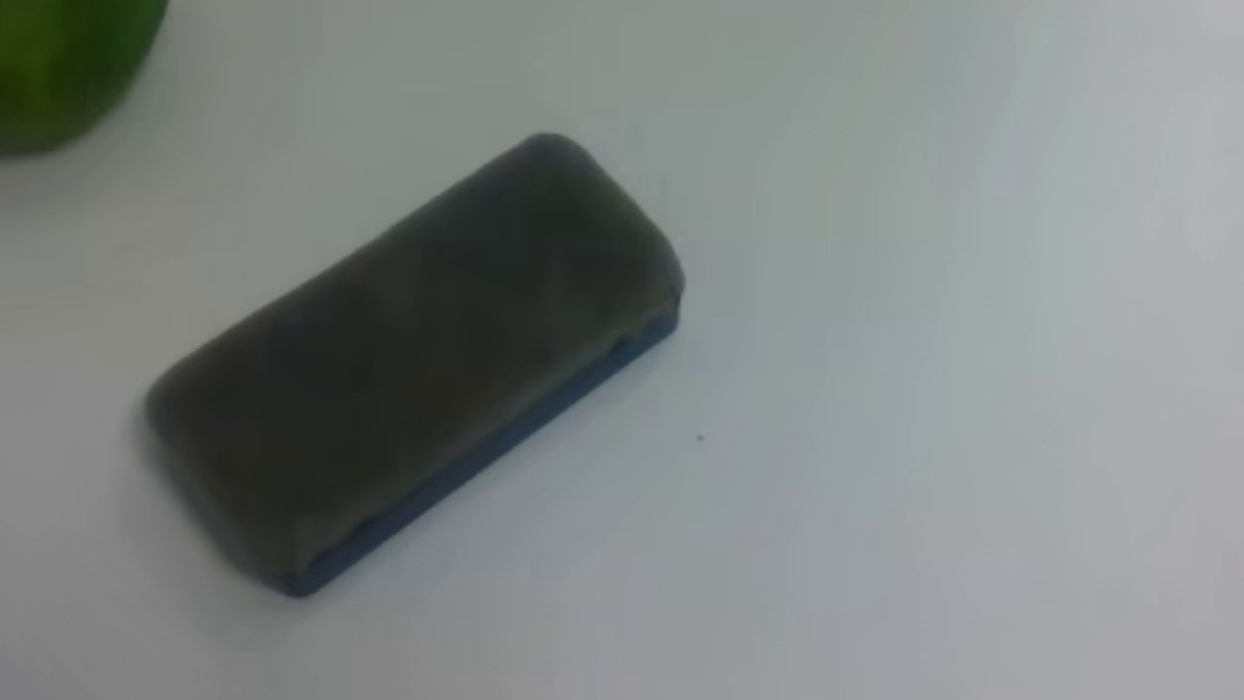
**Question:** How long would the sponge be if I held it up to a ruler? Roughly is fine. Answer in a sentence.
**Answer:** It comes to about 0.10 m.

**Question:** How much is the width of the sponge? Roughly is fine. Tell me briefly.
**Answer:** 0.05 m, roughly.

